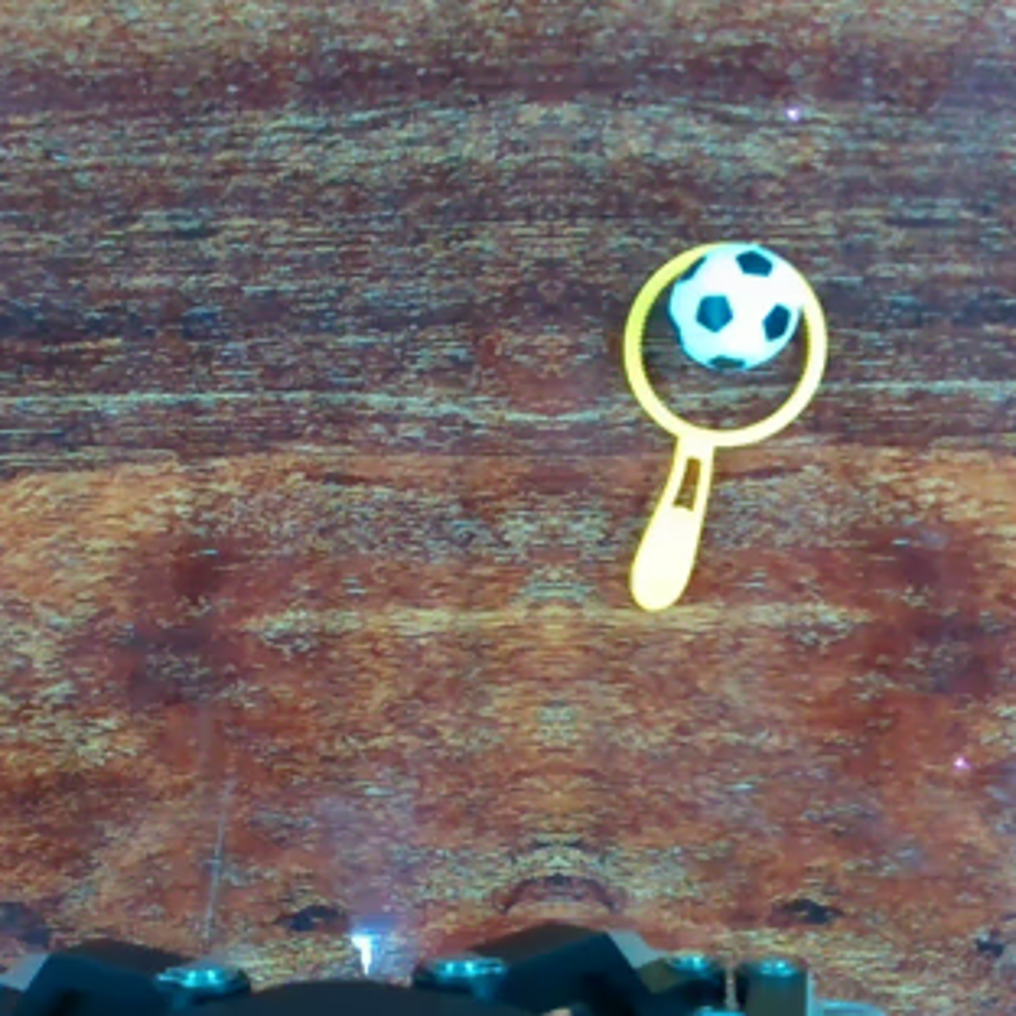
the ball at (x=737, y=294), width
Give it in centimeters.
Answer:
About 3.5 cm.
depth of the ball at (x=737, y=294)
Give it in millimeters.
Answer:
The depth is 402 mm.
